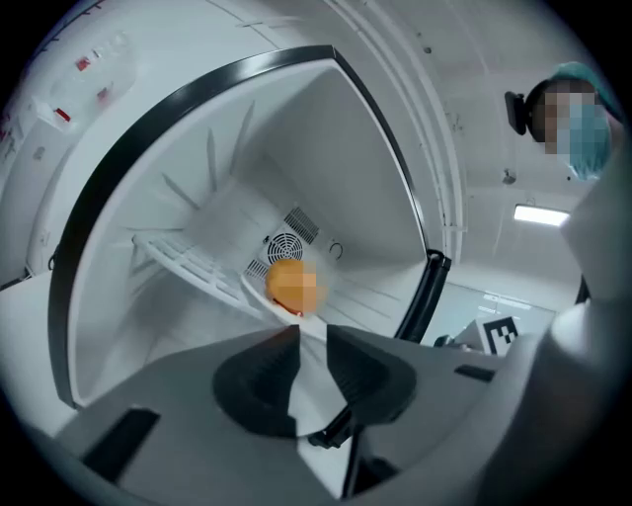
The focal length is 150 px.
greater camera distance (point [314, 224], point [409, 219]):
point [314, 224]
greater camera distance (point [340, 239], point [185, 219]):
point [340, 239]
greater camera distance (point [246, 192], point [212, 136]):
point [246, 192]
